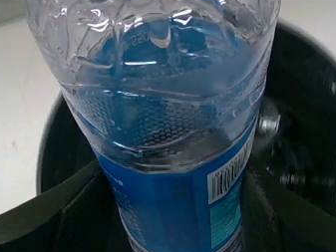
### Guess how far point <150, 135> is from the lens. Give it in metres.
Approximately 0.099 metres.

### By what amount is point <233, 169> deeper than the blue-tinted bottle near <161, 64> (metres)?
Point <233, 169> is farther by 0.028 metres.

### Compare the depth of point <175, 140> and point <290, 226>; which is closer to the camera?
The closer one is point <290, 226>.

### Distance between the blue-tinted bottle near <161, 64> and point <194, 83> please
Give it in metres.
Around 0.009 metres.

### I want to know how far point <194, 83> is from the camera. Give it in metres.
That's 0.091 metres.

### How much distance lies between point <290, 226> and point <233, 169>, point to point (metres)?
Somewhere around 0.039 metres.

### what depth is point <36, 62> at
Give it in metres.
Its depth is about 0.526 metres.

